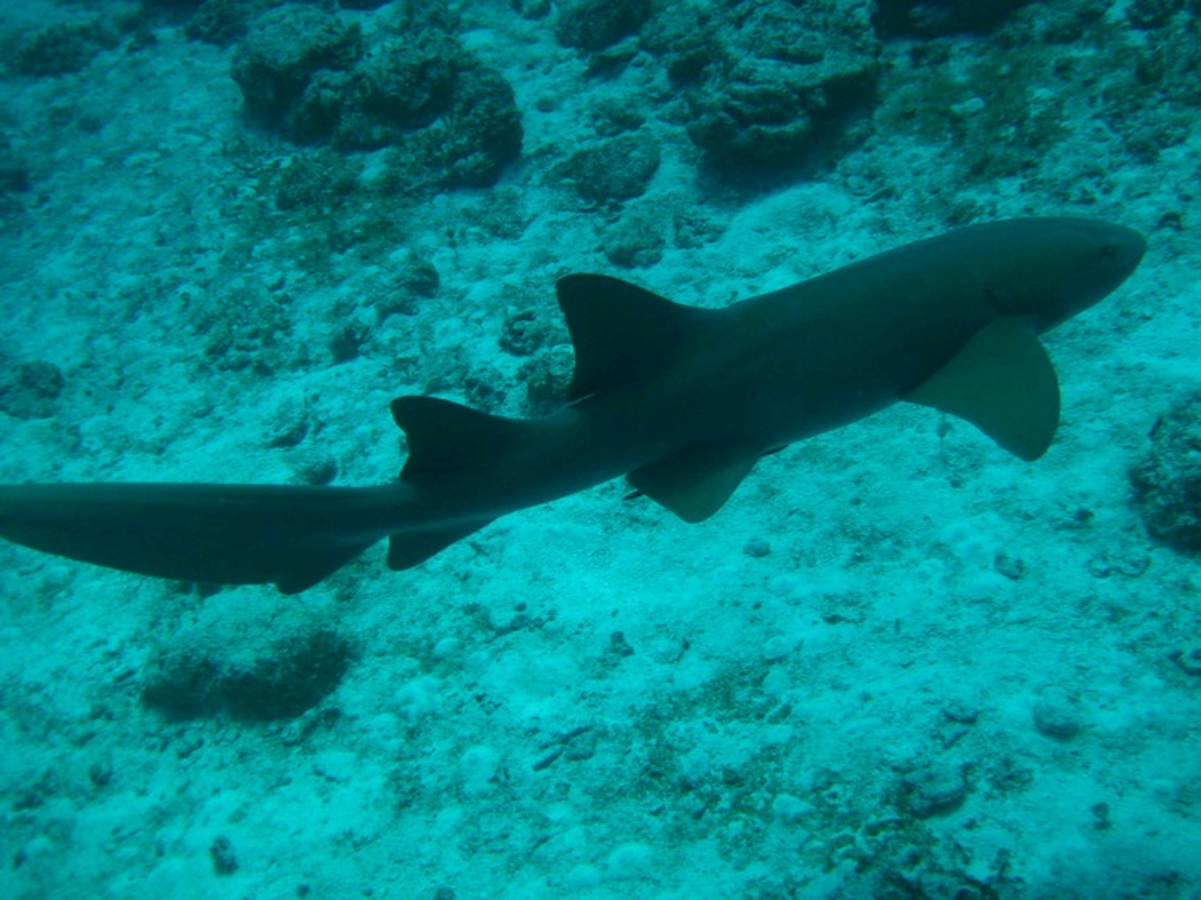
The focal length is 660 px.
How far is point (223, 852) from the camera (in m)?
4.516
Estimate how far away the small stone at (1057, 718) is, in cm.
334.6
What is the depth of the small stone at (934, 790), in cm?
329.7
